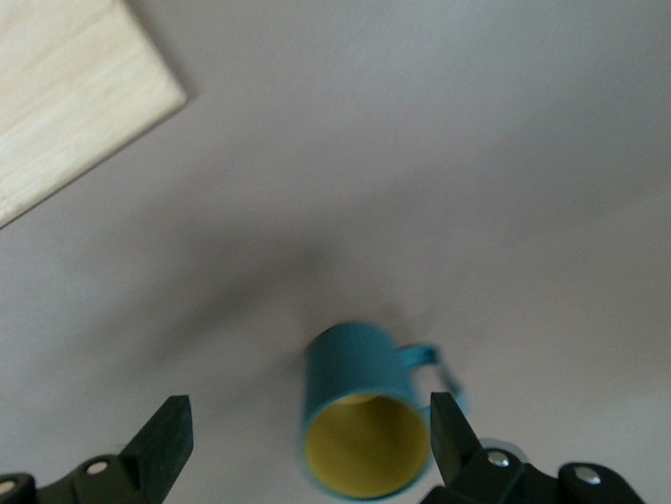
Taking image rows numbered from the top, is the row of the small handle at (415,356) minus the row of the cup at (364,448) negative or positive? negative
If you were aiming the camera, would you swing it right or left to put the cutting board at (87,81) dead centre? left
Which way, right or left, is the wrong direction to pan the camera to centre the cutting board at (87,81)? right
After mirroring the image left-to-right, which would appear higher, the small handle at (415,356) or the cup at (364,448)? the small handle
